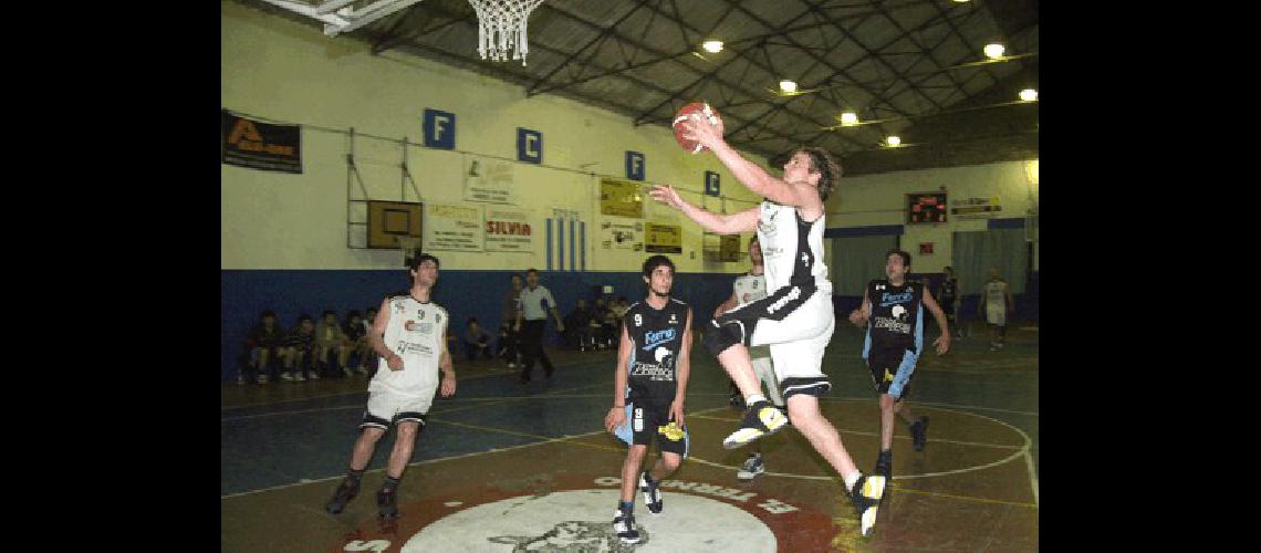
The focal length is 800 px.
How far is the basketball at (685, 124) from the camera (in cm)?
431.2
